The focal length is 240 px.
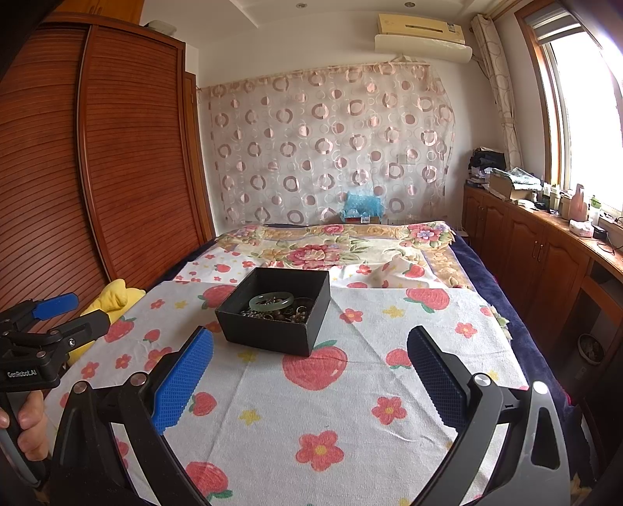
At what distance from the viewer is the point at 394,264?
2.896 ft

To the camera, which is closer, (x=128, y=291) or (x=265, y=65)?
(x=128, y=291)

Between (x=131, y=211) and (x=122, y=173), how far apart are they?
0.18 metres

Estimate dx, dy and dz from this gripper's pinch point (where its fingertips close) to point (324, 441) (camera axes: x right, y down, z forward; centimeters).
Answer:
(1.2, 13.3, 5.1)

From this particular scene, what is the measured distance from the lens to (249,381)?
25.5 centimetres

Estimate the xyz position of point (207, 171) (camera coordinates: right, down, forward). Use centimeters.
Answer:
(-104.1, -91.7, 215.0)

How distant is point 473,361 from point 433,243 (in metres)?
1.08

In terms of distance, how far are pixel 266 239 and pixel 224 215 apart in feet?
3.75

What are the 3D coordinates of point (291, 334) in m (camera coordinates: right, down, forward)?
(-0.023, 0.085, 0.272)

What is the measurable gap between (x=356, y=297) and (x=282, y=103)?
6.697 feet

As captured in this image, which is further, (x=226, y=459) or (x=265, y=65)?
(x=265, y=65)

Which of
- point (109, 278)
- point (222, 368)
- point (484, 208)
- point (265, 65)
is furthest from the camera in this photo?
point (265, 65)

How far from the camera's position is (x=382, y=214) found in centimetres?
201.0

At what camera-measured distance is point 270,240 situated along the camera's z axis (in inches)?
56.10

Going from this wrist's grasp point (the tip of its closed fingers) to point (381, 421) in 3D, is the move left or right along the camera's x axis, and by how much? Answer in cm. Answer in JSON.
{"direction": "right", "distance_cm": 6.9}

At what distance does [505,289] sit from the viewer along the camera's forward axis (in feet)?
3.98

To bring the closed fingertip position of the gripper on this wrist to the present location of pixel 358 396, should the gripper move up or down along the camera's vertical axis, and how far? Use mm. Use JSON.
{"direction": "down", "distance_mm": 107}

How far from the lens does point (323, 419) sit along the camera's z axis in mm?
204

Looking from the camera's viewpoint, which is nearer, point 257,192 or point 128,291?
point 128,291

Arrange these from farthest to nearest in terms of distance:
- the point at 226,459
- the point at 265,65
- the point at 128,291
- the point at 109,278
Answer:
the point at 265,65, the point at 109,278, the point at 128,291, the point at 226,459

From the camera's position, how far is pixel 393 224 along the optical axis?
2061 mm

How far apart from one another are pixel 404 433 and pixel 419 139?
6.988 feet

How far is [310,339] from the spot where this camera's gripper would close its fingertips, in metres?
0.16

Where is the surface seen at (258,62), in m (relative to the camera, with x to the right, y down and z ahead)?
(-0.483, -1.860, 1.619)

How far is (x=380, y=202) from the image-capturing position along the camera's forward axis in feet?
6.57

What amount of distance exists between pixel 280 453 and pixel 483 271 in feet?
3.59

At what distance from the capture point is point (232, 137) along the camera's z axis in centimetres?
197.3
